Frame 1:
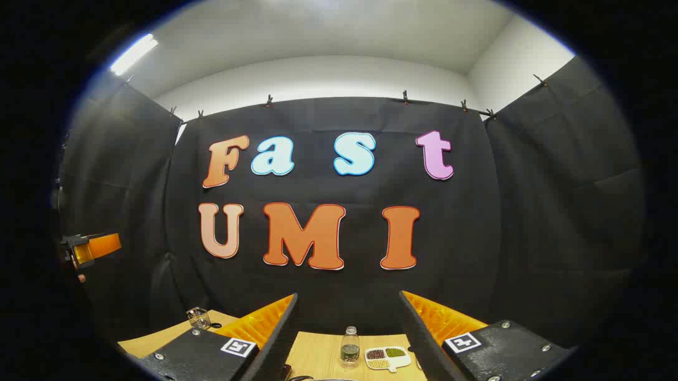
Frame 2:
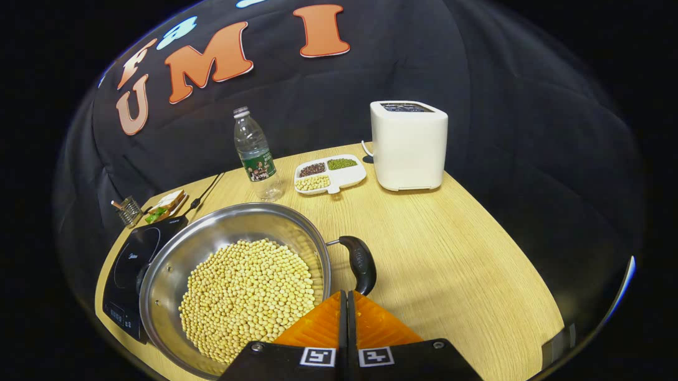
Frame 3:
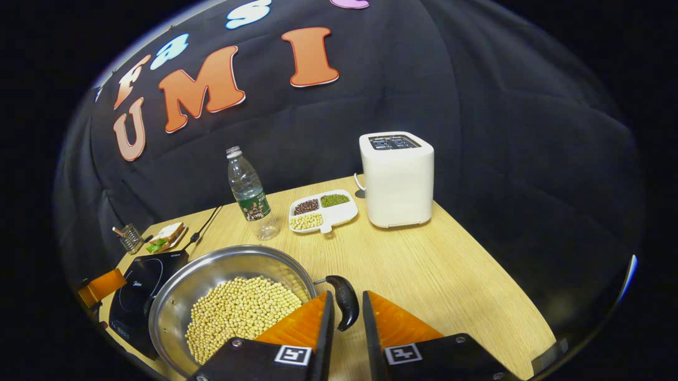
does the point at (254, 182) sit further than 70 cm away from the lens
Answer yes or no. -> no
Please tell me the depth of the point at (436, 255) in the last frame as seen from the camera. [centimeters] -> 27.8
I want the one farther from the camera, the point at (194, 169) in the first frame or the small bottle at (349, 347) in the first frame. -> point at (194, 169) in the first frame
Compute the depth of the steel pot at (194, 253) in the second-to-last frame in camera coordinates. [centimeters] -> 24.9
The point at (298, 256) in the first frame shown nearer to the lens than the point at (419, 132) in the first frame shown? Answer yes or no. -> yes
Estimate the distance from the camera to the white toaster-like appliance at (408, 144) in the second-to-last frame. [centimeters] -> 29.6
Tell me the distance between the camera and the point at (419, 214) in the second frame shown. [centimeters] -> 30.2
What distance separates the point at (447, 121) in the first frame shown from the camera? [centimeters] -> 93.7
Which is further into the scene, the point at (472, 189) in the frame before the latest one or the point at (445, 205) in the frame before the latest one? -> point at (472, 189) in the frame before the latest one
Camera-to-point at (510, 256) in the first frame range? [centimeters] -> 61.4
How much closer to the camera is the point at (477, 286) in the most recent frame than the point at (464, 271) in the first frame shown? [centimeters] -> 51.8
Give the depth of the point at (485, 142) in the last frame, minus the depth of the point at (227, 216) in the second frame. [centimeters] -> 27.5
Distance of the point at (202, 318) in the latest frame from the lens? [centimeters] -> 18.8
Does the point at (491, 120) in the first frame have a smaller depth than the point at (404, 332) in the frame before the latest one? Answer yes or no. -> no
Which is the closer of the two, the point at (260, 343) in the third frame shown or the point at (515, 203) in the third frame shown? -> point at (260, 343) in the third frame shown
